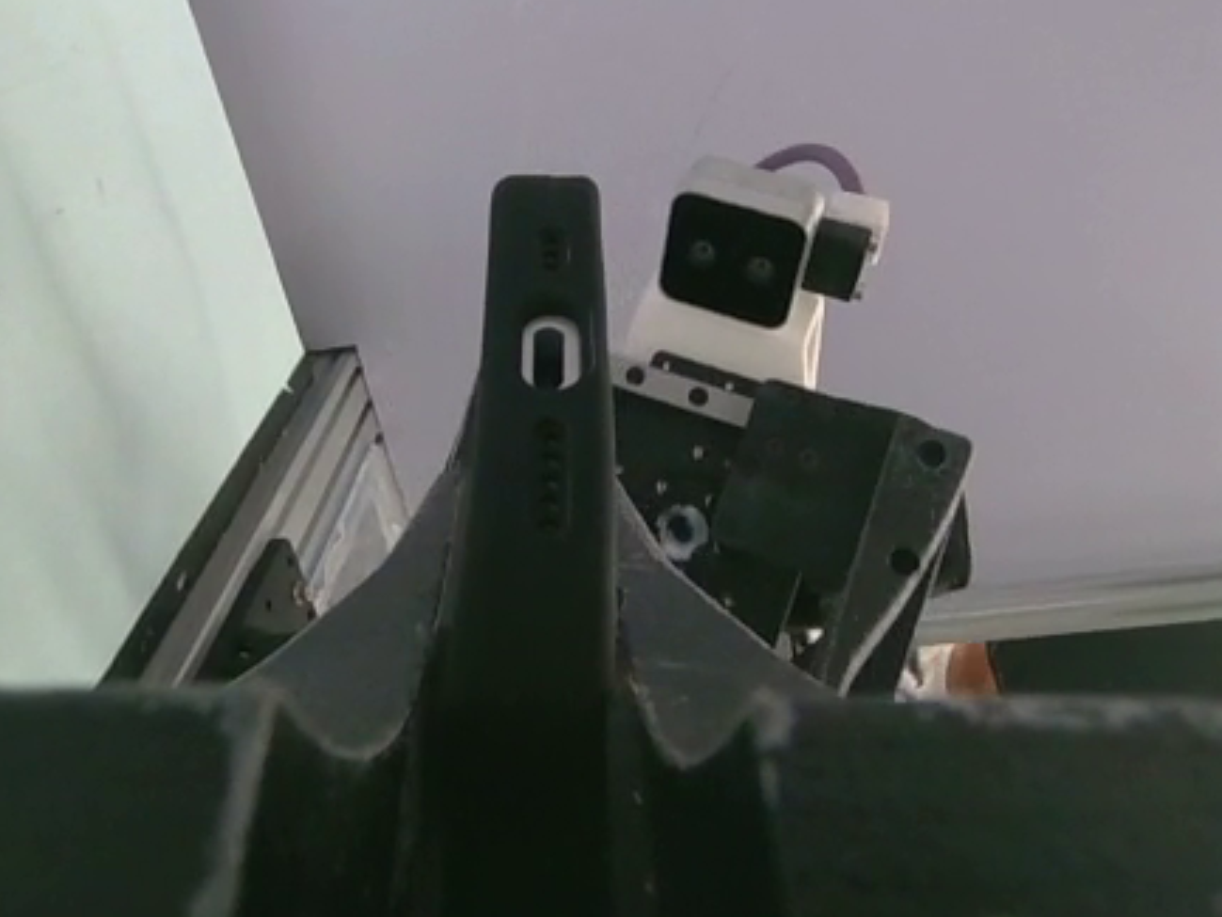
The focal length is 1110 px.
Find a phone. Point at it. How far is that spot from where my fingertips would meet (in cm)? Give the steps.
Where the fingertips would meet: at (529, 490), depth: about 14.9 cm
Phone: at (548, 407), depth: about 10.5 cm
Ahead = object depth - fingertip depth = 10.5 - 14.9 = -4.4 cm
Right of the fingertips: about 0.2 cm
Down from the fingertips: about -1.3 cm
Distance = sqrt(ahead^2 + right^2 + down^2) = sqrt((-4.4)^2 + 0.2^2 + (-1.3)^2) = 4.6 cm
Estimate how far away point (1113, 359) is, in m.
0.777
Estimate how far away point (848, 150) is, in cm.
72.5
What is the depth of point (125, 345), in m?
0.518
